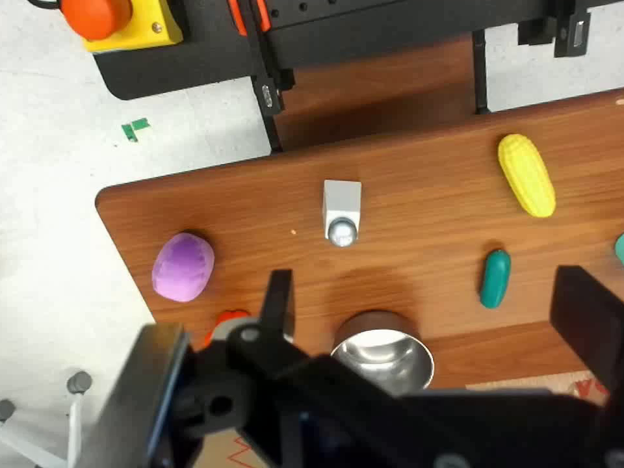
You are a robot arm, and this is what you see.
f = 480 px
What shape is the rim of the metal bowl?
The rim of the metal bowl is round.

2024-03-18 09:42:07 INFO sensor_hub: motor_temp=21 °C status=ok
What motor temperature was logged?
The logged motor temperature was 21 °C.

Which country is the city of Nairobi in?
Nairobi is in Kenya.

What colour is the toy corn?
Bright yellow

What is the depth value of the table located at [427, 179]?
17.8 inches

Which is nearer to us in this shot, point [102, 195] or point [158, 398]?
point [158, 398]

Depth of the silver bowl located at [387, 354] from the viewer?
22.9 inches

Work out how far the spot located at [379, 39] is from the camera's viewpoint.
16.3 inches

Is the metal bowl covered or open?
The metal bowl is open at the top.

